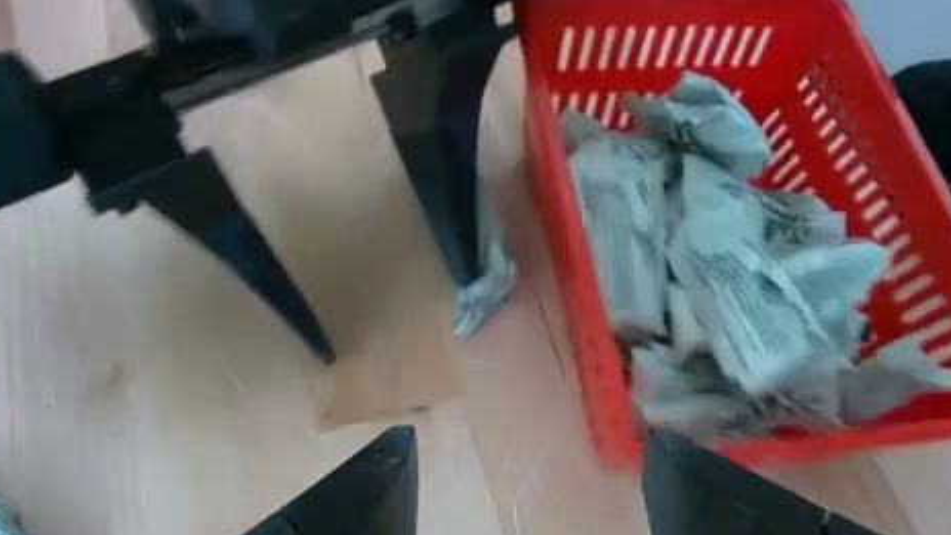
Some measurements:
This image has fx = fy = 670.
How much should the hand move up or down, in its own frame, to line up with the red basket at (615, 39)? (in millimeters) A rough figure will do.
Up: 73mm.
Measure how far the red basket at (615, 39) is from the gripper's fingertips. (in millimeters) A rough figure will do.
Approx. 157mm.
